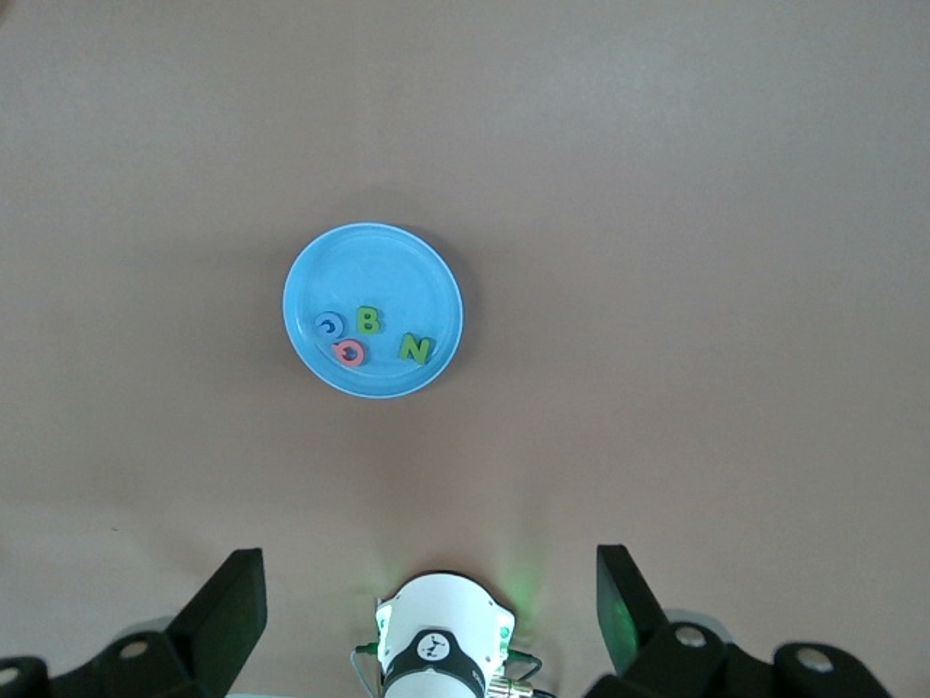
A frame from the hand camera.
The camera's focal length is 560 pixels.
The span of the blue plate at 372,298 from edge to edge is 197mm.
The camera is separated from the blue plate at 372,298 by 628mm.
